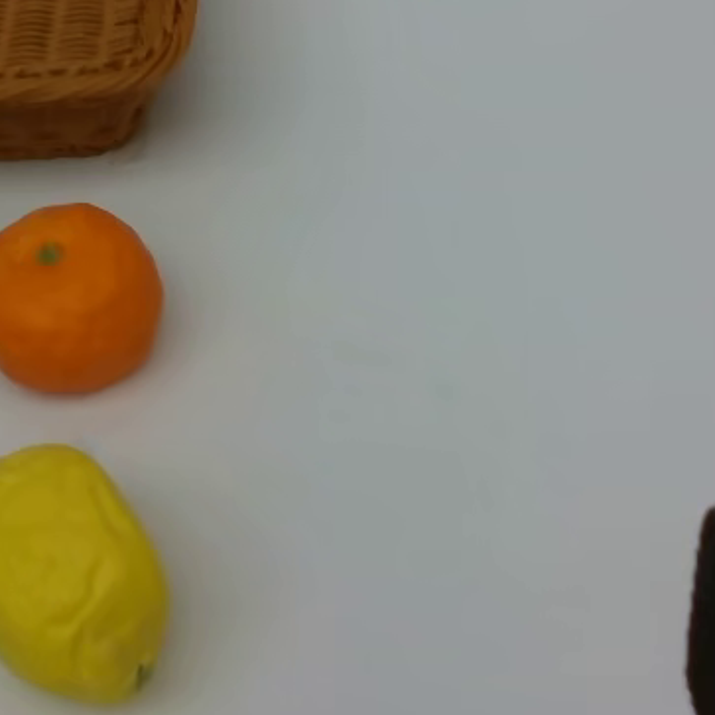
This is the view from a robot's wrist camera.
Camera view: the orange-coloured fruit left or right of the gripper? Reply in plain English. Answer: In this image, the orange-coloured fruit sits on the gripper's left.
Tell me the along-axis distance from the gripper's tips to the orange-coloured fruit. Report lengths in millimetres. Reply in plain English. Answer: Projected onto the approach axis, the distance from the fingertips to the orange-coloured fruit comes to 283 millimetres.
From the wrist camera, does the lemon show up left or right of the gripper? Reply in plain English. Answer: To center on the lemon, the arm must translate left.
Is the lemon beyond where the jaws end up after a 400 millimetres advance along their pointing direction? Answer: No
